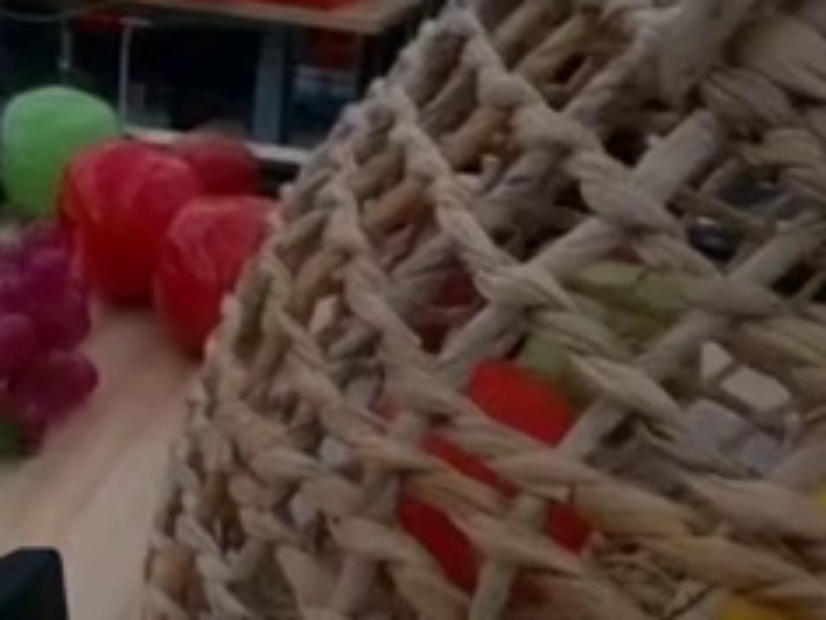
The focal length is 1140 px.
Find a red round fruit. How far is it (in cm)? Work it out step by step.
Pixel: (222, 229)
Endpoints: (166, 324), (237, 199)
Span in the image = √((237 − 166)² + (324 − 199)²) = 144 px
Actual span ≈ 6.8 cm
Depth = focal length × actual span / span in the image = 1140 × 6.8 / 144 = 53.8 cm
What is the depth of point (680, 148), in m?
0.150
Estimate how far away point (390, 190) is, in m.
0.197
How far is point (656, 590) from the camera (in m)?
0.158
